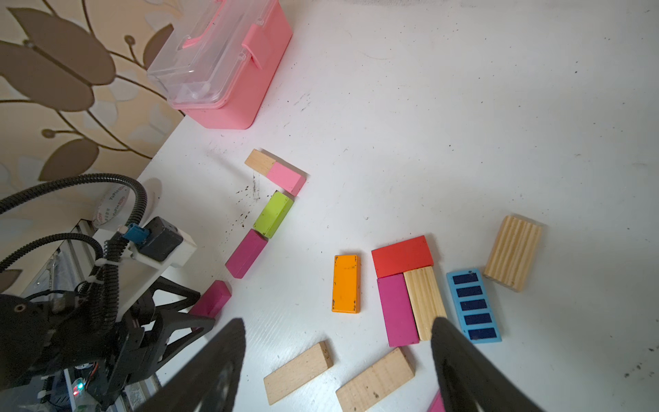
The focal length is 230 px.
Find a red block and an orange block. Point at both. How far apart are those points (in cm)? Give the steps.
Red block: pixel (403, 256), depth ≈ 24.8 cm
Orange block: pixel (346, 263), depth ≈ 26.6 cm
Offset across the image ≈ 6.1 cm
Depth offset = 26.6 - 24.8 = 1.8 cm
Distance = √(offset across the image² + depth offset²) = √(6.1² + 1.8²) = 6.4 cm
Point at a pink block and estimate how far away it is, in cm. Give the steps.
Pixel: (394, 298)
Edge pixels: (383, 313), (411, 307)
Size in the image = √((411 - 383)² + (313 - 307)²) = 29 px
Actual size ≈ 2.8 cm
Distance from the camera = focal length × actual size / size in the image = 230 × 2.8 / 29 = 22.2 cm
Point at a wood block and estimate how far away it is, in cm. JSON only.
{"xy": [385, 376], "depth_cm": 21.6}
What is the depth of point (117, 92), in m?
0.517
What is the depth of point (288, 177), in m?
0.345
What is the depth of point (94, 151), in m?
0.525
